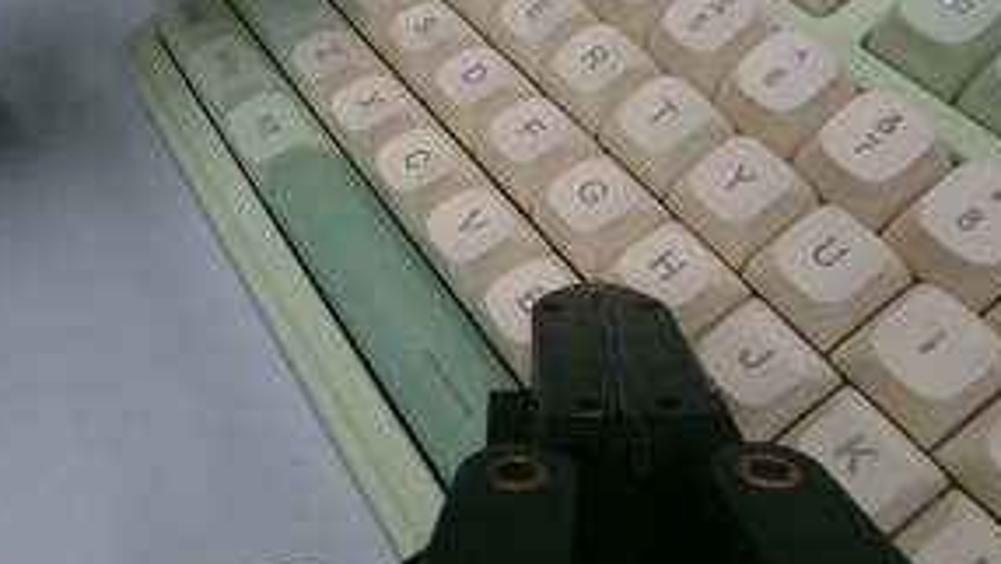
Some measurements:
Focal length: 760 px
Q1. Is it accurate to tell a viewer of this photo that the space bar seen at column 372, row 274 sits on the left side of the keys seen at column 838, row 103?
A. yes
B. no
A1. A

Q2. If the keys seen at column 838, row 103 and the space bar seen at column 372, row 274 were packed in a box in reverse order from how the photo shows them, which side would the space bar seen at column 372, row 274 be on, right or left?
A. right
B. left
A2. A

